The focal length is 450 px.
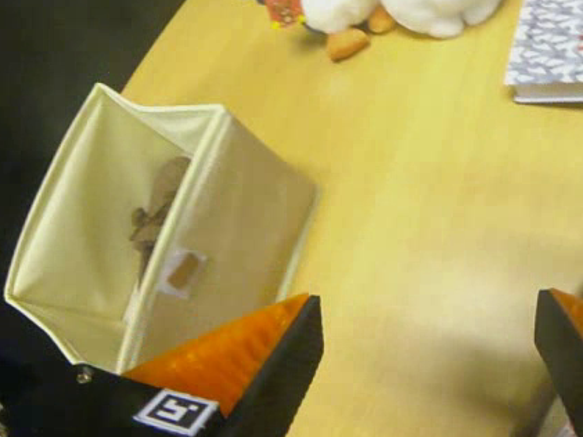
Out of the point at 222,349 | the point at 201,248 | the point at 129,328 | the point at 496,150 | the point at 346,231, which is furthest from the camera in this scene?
the point at 346,231

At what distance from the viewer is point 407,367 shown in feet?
1.16

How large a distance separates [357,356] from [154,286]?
183 mm

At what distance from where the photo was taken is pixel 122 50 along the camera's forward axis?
3.332 ft

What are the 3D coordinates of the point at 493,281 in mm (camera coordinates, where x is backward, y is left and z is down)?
(-343, -159, 64)

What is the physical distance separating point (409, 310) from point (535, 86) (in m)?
0.25

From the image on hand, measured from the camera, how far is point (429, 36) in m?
0.45

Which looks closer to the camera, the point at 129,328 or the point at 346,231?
the point at 129,328

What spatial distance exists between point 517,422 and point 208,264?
0.27 metres

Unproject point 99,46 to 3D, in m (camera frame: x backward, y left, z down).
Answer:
(-0.959, 0.493, -0.424)

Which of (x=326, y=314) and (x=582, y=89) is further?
(x=326, y=314)

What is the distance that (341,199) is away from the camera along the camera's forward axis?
43.4cm

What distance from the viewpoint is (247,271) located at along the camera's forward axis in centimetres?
37.8

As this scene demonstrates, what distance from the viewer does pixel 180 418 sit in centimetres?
8.5

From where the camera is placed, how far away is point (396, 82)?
1.474ft

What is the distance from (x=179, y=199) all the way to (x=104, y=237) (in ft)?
0.70

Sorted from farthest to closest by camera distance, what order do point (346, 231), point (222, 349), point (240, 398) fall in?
point (346, 231) → point (222, 349) → point (240, 398)

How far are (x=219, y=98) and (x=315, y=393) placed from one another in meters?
0.41

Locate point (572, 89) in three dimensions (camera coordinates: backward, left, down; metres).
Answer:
(-0.314, -0.234, -0.120)

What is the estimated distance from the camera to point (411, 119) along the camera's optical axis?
42.6 cm

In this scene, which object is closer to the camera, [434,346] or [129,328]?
[129,328]

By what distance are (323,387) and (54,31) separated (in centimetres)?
95.6

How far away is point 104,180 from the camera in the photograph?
0.45 metres
